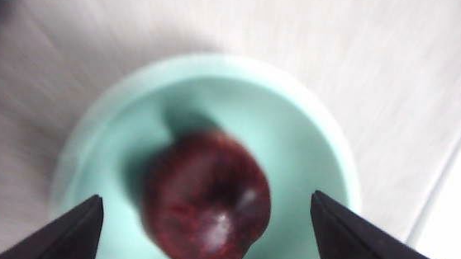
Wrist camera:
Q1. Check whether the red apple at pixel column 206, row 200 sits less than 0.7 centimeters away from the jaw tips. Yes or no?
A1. no

